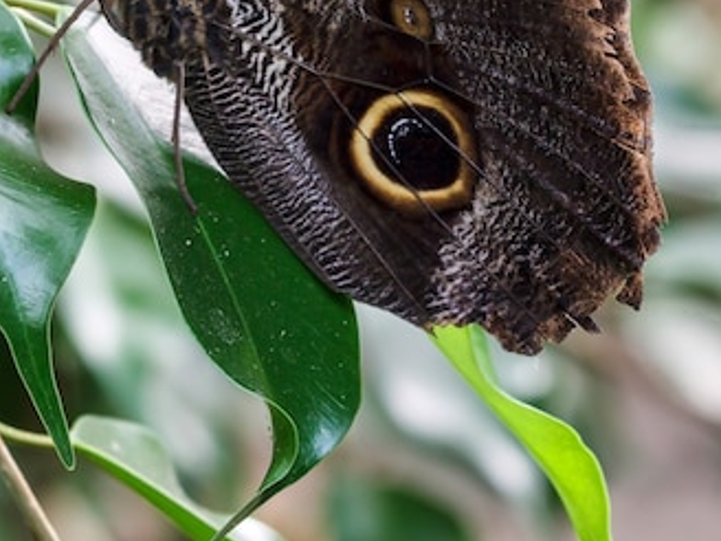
Where along the depth axis is the green leaf at [231, 273], counting from the camera?

around 326 mm

am i right that the surface at [383, 350] is further from camera than the surface at [583, 12]

yes

Need depth of the surface at [383, 86] from the camera.

around 370 mm

